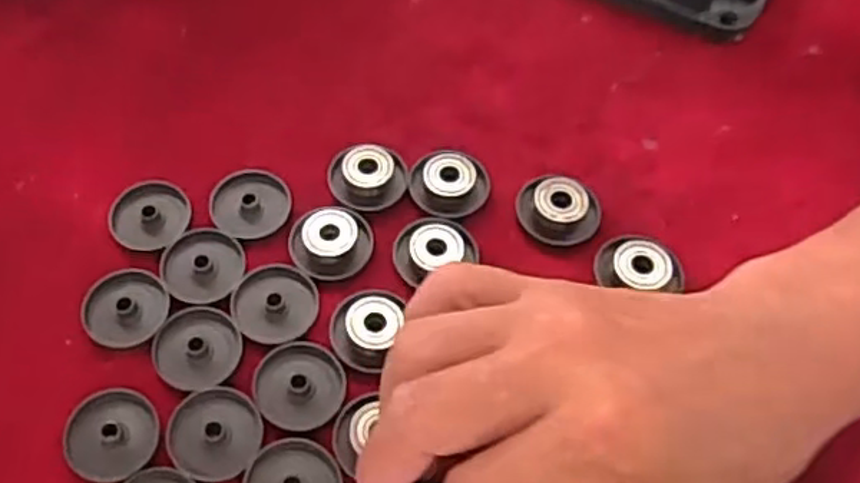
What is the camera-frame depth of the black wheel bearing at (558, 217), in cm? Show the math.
Opposite edges: (515, 212), (601, 212)
Actual size across the view ≈ 3.5 cm
Apparent size = 601 − 515 = 86 px
Focal length ≈ 840 px
Depth = focal length × actual size / apparent size = 840 × 3.5 / 86 = 34.2 cm
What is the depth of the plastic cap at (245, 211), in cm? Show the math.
Opposite edges: (209, 206), (292, 206)
Actual size across the view ≈ 3.5 cm
Apparent size = 292 − 209 = 83 px
Depth = focal length × actual size / apparent size = 840 × 3.5 / 83 = 35.4 cm
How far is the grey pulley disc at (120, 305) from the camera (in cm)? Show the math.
Opposite edges: (81, 310), (170, 310)
Actual size across the view ≈ 3.5 cm
Apparent size = 170 − 81 = 89 px
Depth = focal length × actual size / apparent size = 840 × 3.5 / 89 = 33.0 cm
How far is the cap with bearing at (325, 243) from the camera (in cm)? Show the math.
Opposite edges: (288, 243), (374, 243)
Actual size across the view ≈ 3.4 cm
Apparent size = 374 − 288 = 86 px
Depth = focal length × actual size / apparent size = 840 × 3.4 / 86 = 33.2 cm
